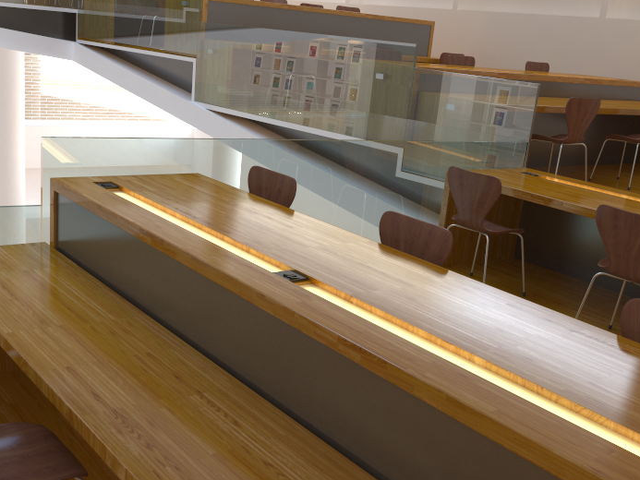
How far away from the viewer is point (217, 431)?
86.2 inches

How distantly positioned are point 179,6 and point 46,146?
4.94 m

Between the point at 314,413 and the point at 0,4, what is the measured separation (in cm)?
855

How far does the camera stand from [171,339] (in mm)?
2790

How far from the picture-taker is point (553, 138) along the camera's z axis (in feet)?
20.2

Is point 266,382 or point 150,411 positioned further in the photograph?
point 266,382

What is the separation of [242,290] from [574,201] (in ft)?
8.26

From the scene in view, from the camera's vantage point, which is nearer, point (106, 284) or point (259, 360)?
point (259, 360)

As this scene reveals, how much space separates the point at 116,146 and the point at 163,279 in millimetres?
1238

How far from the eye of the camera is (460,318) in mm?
2336

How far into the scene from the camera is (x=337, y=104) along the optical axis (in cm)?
676

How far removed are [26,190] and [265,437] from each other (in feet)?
45.6

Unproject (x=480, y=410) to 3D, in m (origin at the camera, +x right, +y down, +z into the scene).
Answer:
(0.35, 0.37, 1.75)

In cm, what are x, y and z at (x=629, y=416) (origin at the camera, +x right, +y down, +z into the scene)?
(68, 39, 179)

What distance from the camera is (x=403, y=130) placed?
247 inches

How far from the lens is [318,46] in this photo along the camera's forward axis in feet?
22.5

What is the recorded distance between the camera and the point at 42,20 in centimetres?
992

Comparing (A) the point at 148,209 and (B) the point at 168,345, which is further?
(A) the point at 148,209

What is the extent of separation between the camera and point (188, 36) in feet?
27.0

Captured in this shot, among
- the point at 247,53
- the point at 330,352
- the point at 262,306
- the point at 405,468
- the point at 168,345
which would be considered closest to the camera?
the point at 405,468

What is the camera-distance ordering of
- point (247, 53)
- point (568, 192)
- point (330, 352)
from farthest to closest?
point (247, 53)
point (568, 192)
point (330, 352)

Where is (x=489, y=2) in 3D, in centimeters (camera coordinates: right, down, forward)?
(215, -301, 1053)

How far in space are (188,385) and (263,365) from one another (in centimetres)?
24
